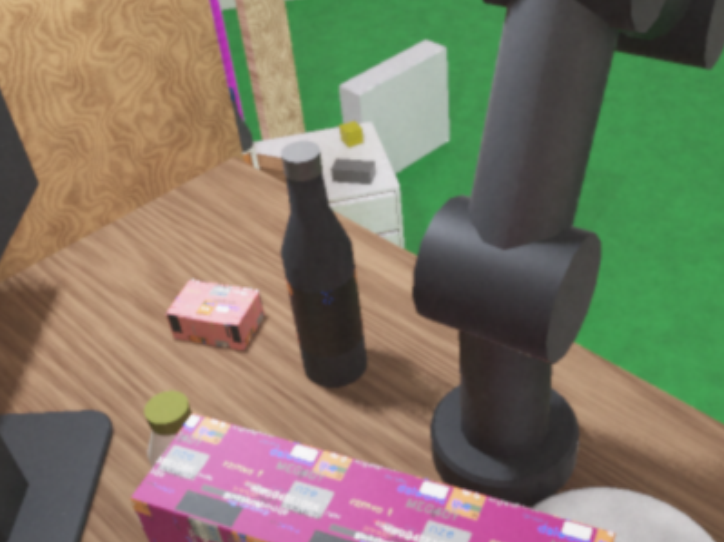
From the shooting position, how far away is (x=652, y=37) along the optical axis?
2.199 feet

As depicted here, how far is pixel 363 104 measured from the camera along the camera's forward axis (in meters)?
2.489

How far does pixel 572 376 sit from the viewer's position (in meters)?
0.786

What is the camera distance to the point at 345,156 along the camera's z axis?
1887 millimetres

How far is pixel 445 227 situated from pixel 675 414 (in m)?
0.303

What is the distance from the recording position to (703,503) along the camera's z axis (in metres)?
0.668

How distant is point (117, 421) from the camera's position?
0.798 meters

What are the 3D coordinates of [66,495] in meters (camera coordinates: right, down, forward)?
(-0.241, 0.184, 0.725)

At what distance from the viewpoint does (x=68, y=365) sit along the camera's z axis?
861 mm

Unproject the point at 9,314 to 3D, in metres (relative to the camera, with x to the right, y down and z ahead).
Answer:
(-0.360, 0.046, 0.929)

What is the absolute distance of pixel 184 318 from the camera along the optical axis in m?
0.850
